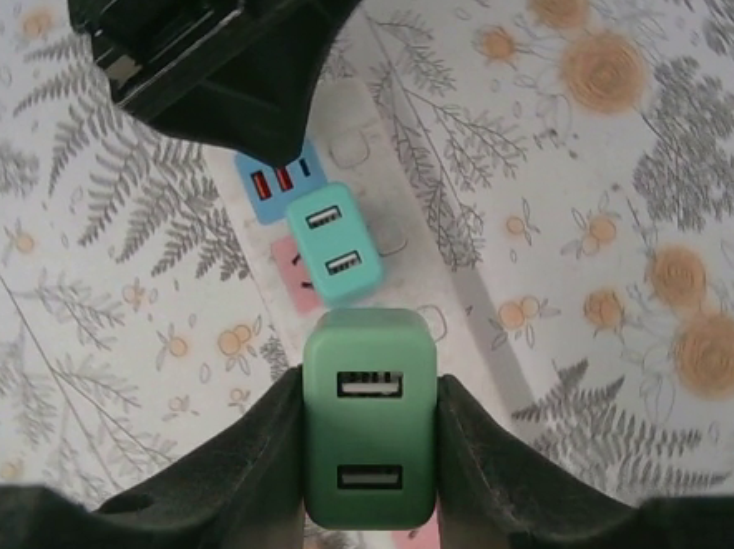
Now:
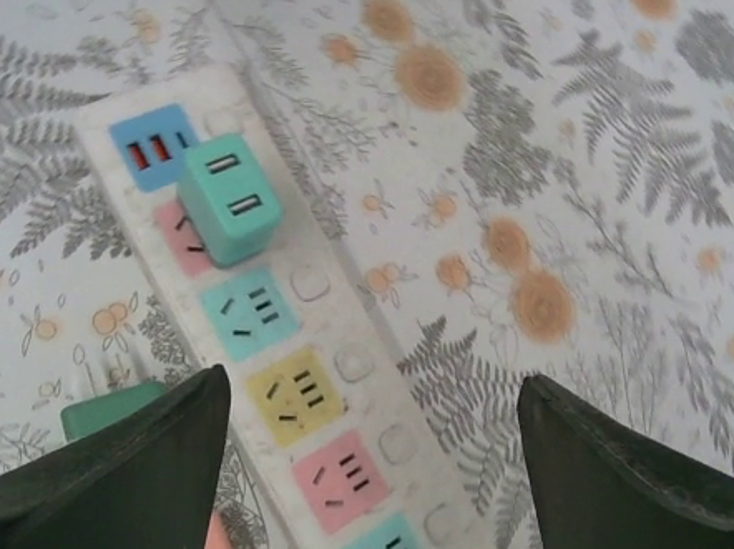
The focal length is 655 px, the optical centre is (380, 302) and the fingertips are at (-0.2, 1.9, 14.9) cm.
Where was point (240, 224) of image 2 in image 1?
[336, 284]
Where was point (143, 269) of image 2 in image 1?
[262, 299]
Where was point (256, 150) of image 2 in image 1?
[381, 177]
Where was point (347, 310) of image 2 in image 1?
[461, 356]
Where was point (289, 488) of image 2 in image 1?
[382, 538]
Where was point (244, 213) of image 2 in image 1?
[342, 271]
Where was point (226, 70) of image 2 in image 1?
[361, 84]
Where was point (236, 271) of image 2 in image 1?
[346, 311]
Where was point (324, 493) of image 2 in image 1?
out of view
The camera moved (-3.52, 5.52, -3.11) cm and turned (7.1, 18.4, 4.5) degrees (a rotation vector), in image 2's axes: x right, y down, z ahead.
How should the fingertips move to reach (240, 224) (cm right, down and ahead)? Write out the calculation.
Same point in image 1: (336, 284)
Lens distortion: small
Corrected for the turn = (336, 284) rotated by (-7.1, -18.4, -4.5) degrees = (113, 380)
Parallax in y = 380 − 224 = 156 px
Pixels from centre = 380 − 302 = 78 px
Depth = (focal length × move down − pixels from centre × move ahead) ÷ parallax = (655 × 5.52 − 78 × (-3.11)) ÷ 156 = (3615.6 − (-242.58)) ÷ 156 = 3858.18 ÷ 156 = 24.7 cm
Right of the camera = (x − centre x) × depth ÷ focal length = (240 − 380) × 24.7 ÷ 655 = -5.3 cm
Down from the camera = (y − centre y) × depth ÷ focal length = (224 − 302) × 24.7 ÷ 655 = -2.9 cm
Offset = (right, down, depth) − fingertips = (-5.3, -2.9, 24.7) − (-0.2, 1.9, 14.9) = (-5.1, -4.8, 9.8) cm
Between the fingers? no
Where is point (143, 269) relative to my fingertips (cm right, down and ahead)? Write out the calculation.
Same point in image 1: (262, 299)
Lens distortion: small
Corrected for the turn = (262, 299) rotated by (-7.1, -18.4, -4.5) degrees = (24, 405)
Parallax in y = 405 − 269 = 136 px
Pixels from centre = 405 − 302 = 103 px
Depth = (focal length × move down − pixels from centre × move ahead) ÷ parallax = (655 × 5.52 − 103 × (-3.11)) ÷ 136 = (3615.6 − (-320.33)) ÷ 136 = 3935.93 ÷ 136 = 28.9 cm
Right of the camera = (x − centre x) × depth ÷ focal length = (143 − 380) × 28.9 ÷ 655 = -10.5 cm
Down from the camera = (y − centre y) × depth ÷ focal length = (269 − 302) × 28.9 ÷ 655 = -1.5 cm
Offset = (right, down, depth) − fingertips = (-10.5, -1.5, 28.9) − (-0.2, 1.9, 14.9) = (-10.3, -3.4, 14.0) cm
Between the fingers? no
